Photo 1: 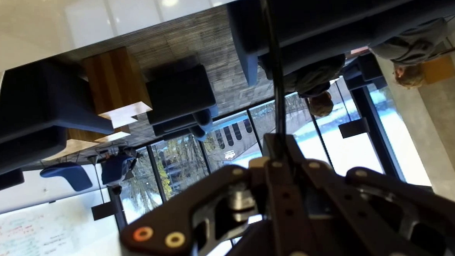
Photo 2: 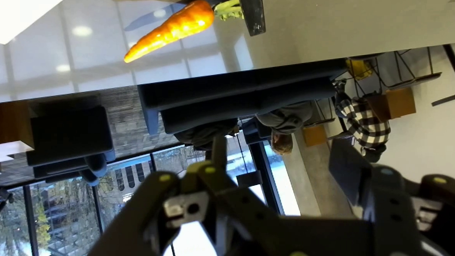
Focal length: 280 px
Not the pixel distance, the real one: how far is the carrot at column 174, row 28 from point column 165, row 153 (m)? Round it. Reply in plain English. Measured point to point, the carrot at column 174, row 28 and point column 165, row 153 are 6.4 meters apart.
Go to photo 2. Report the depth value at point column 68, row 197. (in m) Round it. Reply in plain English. From where the picture was taken, point column 68, row 197 is about 5.9 meters away.
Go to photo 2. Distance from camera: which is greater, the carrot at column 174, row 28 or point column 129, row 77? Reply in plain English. When the carrot at column 174, row 28 and point column 129, row 77 are compared by camera distance, the farther is point column 129, row 77.
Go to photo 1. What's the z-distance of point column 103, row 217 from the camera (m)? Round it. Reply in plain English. Seen from the camera, point column 103, row 217 lies at a depth of 6.4 meters.
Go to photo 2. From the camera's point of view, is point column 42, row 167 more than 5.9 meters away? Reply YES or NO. NO
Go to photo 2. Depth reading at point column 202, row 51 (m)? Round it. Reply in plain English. Point column 202, row 51 appears at a camera distance of 0.6 meters.
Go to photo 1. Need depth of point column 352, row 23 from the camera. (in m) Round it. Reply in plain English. Point column 352, row 23 lies at roughly 1.9 meters from the camera.
